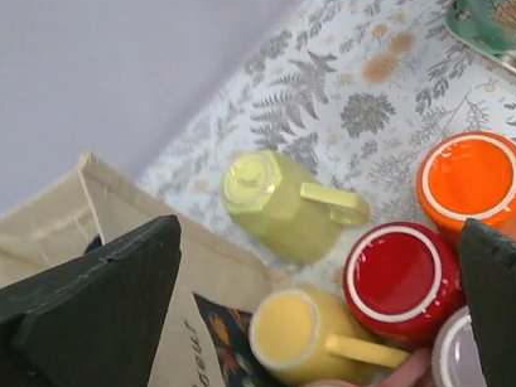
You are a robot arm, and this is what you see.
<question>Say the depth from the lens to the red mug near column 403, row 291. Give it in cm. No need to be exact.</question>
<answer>34</answer>
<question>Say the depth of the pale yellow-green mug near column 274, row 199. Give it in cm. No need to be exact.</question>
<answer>40</answer>
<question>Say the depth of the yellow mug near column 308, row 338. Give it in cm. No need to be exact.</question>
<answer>33</answer>
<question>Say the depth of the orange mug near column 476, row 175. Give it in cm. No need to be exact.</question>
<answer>36</answer>
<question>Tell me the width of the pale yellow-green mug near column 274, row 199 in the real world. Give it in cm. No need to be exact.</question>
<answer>8</answer>
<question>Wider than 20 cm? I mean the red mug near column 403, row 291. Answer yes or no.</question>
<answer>No</answer>
